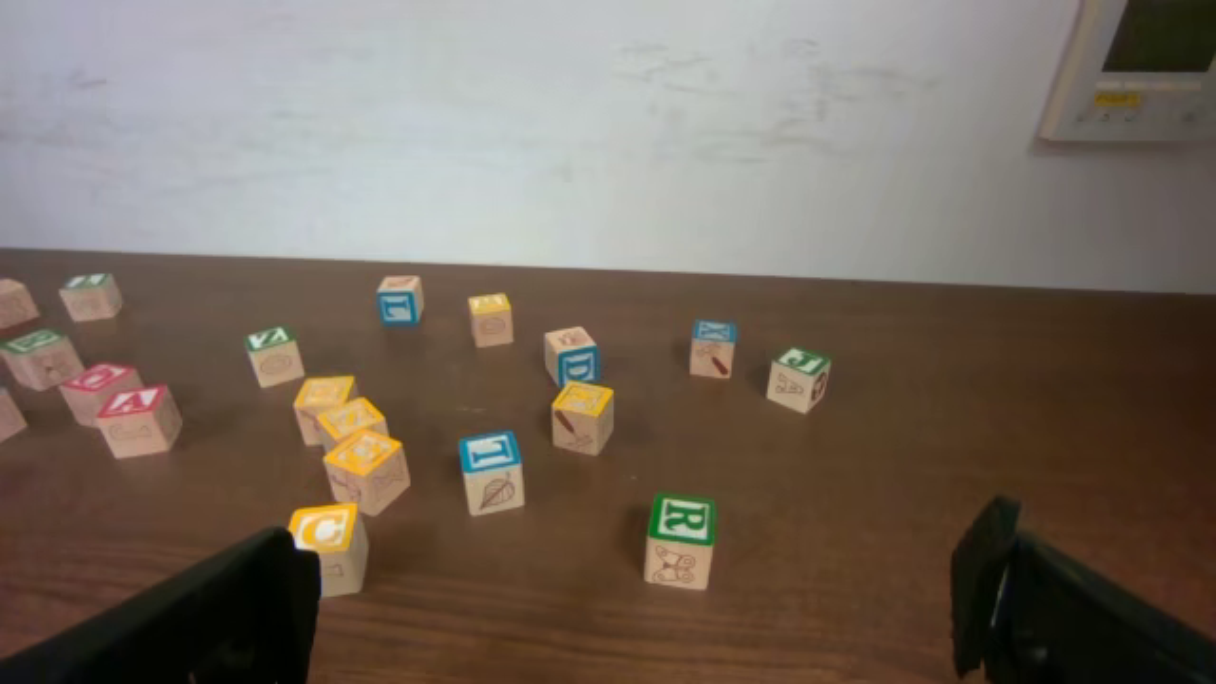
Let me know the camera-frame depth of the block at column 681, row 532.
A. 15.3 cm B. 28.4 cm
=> B
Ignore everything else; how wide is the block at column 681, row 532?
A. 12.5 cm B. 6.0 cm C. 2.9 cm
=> C
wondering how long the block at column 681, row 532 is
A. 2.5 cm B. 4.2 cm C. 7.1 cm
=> B
